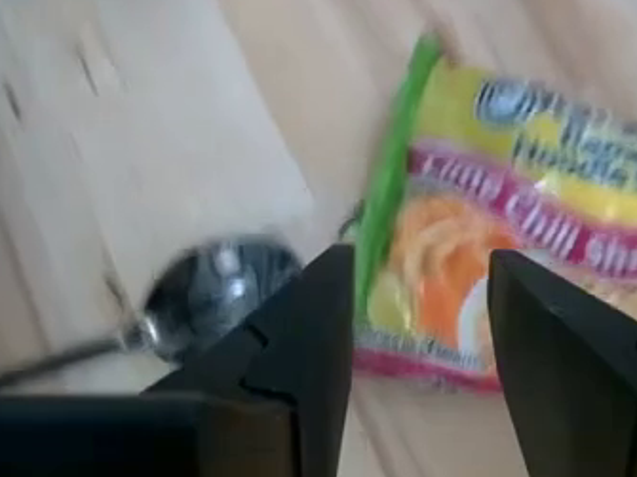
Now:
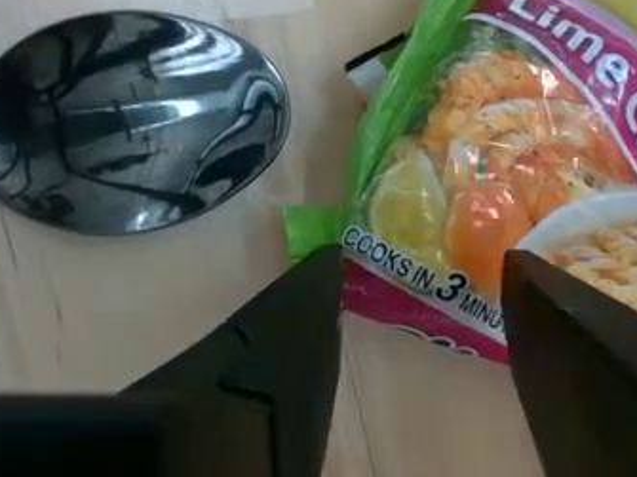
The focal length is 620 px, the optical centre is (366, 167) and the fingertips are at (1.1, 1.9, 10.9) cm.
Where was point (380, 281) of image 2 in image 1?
[381, 354]
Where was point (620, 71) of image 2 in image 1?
[496, 187]
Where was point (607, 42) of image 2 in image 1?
[485, 172]
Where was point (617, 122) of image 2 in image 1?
[505, 218]
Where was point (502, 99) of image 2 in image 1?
[429, 224]
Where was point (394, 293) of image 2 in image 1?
[392, 359]
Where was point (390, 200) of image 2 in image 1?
[378, 304]
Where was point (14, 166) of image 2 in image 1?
[167, 338]
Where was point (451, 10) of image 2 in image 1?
[391, 181]
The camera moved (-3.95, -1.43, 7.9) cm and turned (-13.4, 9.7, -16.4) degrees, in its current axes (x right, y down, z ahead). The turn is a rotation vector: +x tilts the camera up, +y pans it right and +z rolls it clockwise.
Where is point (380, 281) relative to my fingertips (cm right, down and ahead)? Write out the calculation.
In image 1: (381, 354)
Lens distortion: small
With the camera's turn undone = (381, 354) rotated by (13.4, -9.7, 16.4) degrees = (246, 189)
Parallax in x = 246 - 380 = -134 px
Pixels from centre = 246 - 366 = -120 px
Depth = (focal length * move right - pixels from centre * move ahead) / parallax = (620 * (-3.95) - (-120) * 7.9) / (-134) = (-2449 - (-948)) / (-134) = -1501 / (-134) = 11.2 cm
Right of the camera = (x - centre x) * depth / focal length = (380 - 366) * 11.2 / 620 = 0.3 cm
Down from the camera = (y - centre y) * depth / focal length = (281 - 167) * 11.2 / 620 = 2.1 cm
From the fingertips = (right, down, depth) - fingertips = (0.3, 2.1, 11.2) - (1.1, 1.9, 10.9) = (-0.8, 0.2, 0.3) cm
Would the fingertips close on that exact spot? yes
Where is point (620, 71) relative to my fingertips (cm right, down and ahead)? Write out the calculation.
In image 1: (496, 187)
Lens distortion: small
With the camera's turn undone = (496, 187) rotated by (13.4, -9.7, 16.4) degrees = (401, 64)
Parallax in x = 401 - 620 = -219 px
Pixels from centre = 401 - 366 = 35 px
Depth = (focal length * move right - pixels from centre * move ahead) / parallax = (620 * (-3.95) - 35 * 7.9) / (-219) = (-2449 - 276.5) / (-219) = -2725.5 / (-219) = 12.4 cm
Right of the camera = (x - centre x) * depth / focal length = (620 - 366) * 12.4 / 620 = 5.1 cm
Down from the camera = (y - centre y) * depth / focal length = (71 - 167) * 12.4 / 620 = -1.9 cm
From the fingertips = (right, down, depth) - fingertips = (5.1, -1.9, 12.4) - (1.1, 1.9, 10.9) = (4.0, -3.8, 1.5) cm
Would the fingertips close on that exact spot? no
